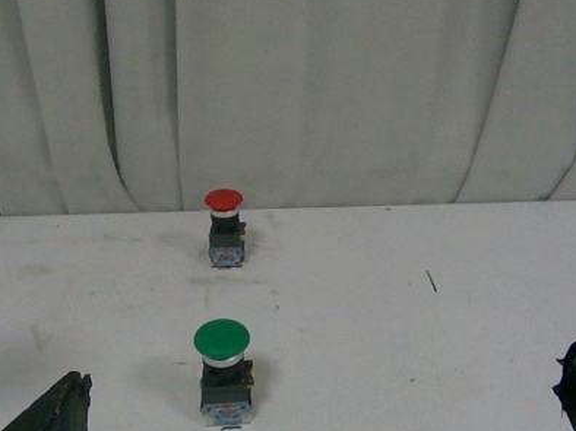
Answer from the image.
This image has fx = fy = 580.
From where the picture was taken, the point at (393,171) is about 68.7 centimeters away.
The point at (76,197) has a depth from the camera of 68.1 centimeters.
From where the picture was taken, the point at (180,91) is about 60.7 centimeters away.
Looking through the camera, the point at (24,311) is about 53.4 centimeters away.
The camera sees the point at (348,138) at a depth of 65.7 centimeters.
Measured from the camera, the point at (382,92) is 62.8 centimeters away.
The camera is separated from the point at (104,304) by 54.3 centimeters.
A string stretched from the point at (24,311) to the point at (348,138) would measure 38.3 centimeters.
